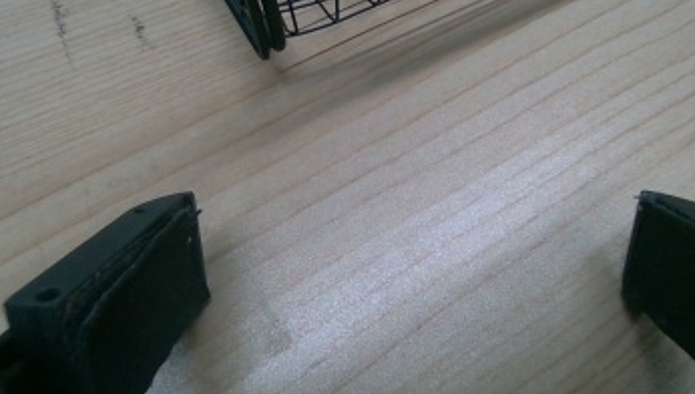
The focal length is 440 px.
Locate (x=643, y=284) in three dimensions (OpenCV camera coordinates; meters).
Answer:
(0.058, 0.017, 0.083)

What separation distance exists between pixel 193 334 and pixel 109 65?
3.28 inches

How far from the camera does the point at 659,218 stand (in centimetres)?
7.5

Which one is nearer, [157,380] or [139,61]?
[157,380]

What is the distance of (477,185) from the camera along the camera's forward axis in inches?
4.25

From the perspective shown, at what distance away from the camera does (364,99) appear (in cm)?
12.1

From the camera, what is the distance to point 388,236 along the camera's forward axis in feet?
0.34

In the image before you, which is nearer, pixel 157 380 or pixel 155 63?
pixel 157 380

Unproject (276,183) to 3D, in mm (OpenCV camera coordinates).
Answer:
(-18, -3, 111)

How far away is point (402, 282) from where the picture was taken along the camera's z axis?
99 mm

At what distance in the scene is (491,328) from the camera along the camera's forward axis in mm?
94

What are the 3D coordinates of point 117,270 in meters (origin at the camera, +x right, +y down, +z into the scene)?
(-0.033, 0.010, 0.064)

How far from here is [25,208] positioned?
0.362 ft

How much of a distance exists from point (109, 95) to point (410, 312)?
0.330 feet

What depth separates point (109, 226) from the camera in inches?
2.86

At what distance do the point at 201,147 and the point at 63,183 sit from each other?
35 millimetres

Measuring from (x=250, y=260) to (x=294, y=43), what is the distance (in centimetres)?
6.7

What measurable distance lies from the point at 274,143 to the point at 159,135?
0.101 ft

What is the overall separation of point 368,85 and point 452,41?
0.03 metres

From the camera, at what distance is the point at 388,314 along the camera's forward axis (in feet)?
0.32
